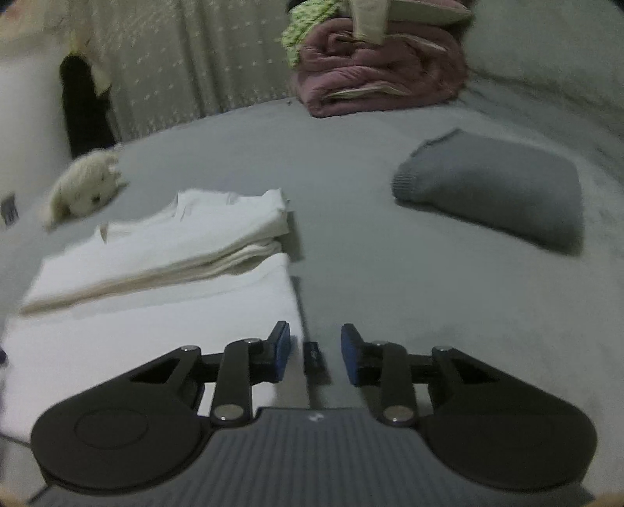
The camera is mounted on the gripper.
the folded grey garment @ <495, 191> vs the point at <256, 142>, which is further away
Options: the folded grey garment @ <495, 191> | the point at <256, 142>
the point at <256, 142>
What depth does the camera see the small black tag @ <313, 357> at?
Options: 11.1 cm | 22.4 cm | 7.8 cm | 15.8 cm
15.8 cm
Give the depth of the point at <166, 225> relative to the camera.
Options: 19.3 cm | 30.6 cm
30.6 cm
